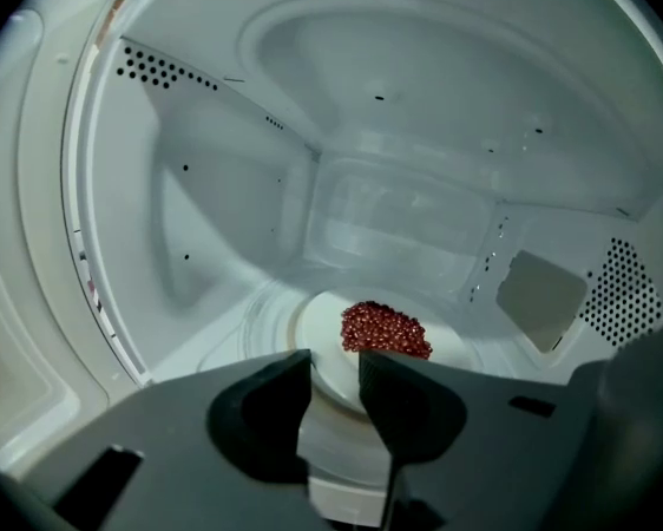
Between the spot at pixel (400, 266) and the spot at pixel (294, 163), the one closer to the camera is the spot at pixel (294, 163).
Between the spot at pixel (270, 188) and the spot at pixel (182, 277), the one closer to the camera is the spot at pixel (182, 277).
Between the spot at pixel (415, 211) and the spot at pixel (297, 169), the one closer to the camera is the spot at pixel (297, 169).
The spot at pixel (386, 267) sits 27.6 cm from the camera.
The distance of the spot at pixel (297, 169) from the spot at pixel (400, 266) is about 20.4 cm.
